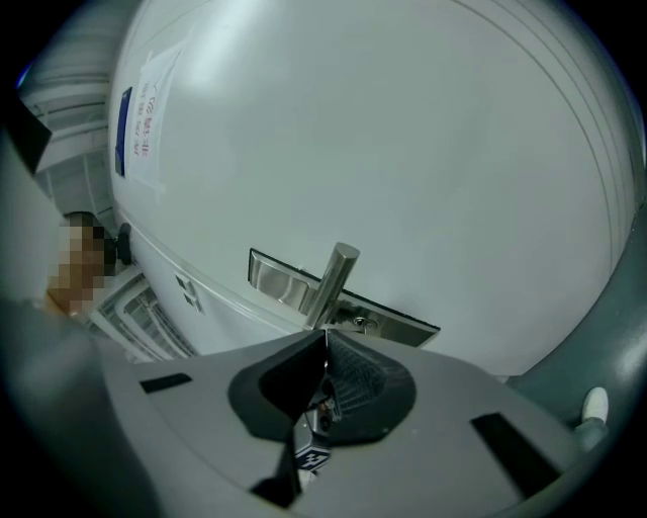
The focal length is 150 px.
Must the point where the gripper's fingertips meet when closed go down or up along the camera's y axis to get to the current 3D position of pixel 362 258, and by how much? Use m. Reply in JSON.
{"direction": "up", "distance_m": 0.050}

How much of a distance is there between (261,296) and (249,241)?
12.8cm

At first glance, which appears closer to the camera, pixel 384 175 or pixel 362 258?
pixel 384 175

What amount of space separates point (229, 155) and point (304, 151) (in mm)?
123

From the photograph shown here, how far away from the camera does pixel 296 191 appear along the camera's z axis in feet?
0.63

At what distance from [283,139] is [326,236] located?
0.14m

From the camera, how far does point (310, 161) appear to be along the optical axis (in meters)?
0.17

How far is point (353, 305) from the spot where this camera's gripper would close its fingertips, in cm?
14.8

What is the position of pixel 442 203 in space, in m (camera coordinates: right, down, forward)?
(0.145, -0.065, 0.156)

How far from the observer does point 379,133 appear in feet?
0.46

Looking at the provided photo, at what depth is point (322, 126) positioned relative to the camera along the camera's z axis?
0.15 m

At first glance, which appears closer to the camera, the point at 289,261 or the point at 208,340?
the point at 289,261

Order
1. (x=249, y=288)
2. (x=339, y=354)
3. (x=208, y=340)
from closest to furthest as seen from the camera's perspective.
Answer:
(x=339, y=354) → (x=249, y=288) → (x=208, y=340)

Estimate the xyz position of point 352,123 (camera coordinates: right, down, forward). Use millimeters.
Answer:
(31, -150, 140)

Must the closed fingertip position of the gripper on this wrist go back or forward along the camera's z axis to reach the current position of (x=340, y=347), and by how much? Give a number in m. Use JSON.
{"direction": "back", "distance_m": 0.023}

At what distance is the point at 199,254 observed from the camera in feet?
1.01

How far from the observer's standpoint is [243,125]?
16.1 cm

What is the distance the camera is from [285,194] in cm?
19.8

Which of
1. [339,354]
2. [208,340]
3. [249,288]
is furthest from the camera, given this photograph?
[208,340]

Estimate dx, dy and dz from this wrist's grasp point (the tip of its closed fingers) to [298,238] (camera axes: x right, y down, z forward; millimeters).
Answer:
(-32, -80, 118)

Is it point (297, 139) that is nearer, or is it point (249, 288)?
point (297, 139)

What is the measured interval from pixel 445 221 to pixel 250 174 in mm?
274

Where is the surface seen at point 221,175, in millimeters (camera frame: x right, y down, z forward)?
(-166, -131, 204)

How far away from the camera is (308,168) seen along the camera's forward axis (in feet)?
0.58

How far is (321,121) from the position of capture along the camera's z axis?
0.15 metres

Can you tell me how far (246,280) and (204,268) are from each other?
14.2cm

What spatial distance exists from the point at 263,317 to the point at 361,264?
0.29 metres
